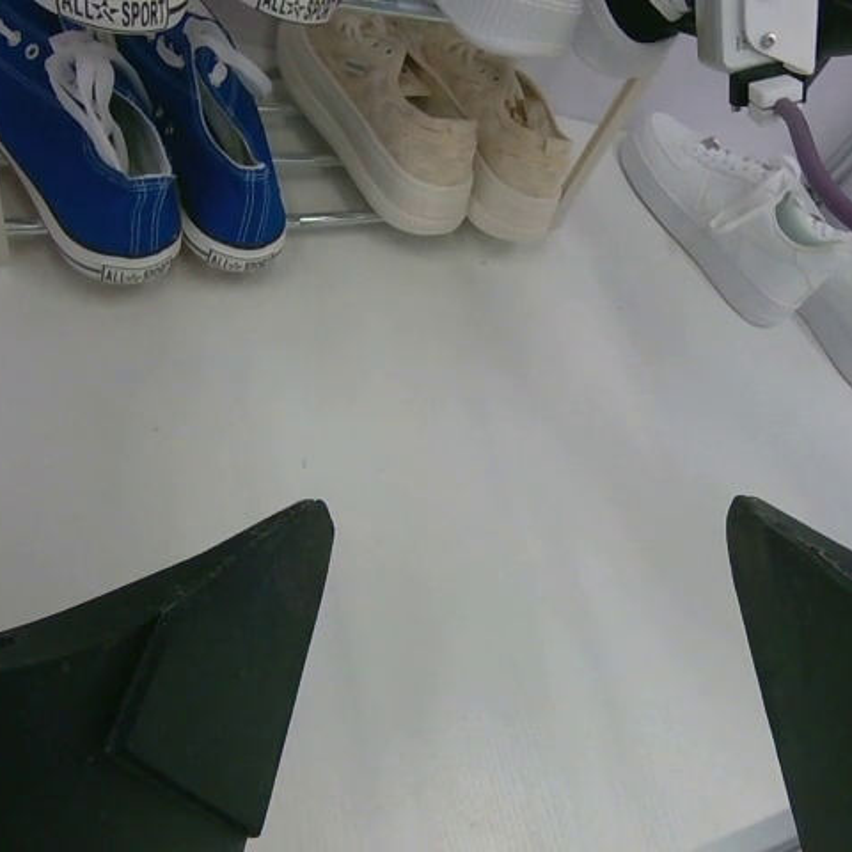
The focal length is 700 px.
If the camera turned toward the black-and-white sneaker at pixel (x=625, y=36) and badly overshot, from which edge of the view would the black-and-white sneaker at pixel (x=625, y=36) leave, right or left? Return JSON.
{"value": "left"}
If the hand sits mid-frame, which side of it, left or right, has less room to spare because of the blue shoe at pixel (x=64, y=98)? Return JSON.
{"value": "left"}
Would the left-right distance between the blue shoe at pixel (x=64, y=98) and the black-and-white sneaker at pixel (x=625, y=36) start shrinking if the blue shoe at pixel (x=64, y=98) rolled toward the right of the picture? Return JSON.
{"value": "yes"}
